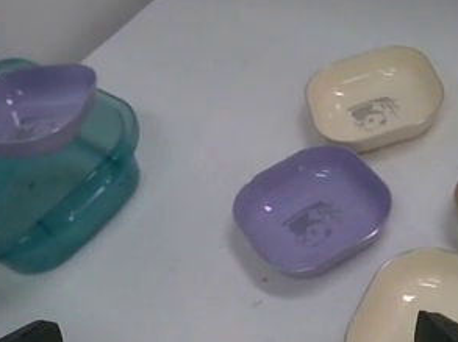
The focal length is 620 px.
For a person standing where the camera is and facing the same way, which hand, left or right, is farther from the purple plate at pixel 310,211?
left
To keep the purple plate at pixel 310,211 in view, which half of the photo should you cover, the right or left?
left
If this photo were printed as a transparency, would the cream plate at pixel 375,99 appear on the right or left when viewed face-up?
right
